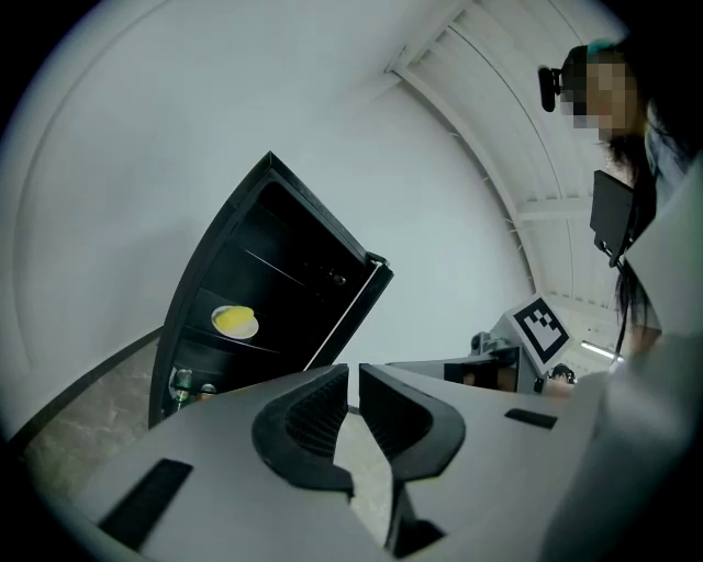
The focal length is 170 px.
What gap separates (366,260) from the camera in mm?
461

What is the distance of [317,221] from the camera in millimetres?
336

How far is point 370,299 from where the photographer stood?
1.501ft

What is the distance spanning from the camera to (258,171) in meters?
0.232

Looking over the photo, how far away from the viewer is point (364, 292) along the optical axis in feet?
1.493

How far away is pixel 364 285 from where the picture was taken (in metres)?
0.461

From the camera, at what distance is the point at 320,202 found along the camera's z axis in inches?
12.79

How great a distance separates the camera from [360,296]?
45.6 centimetres
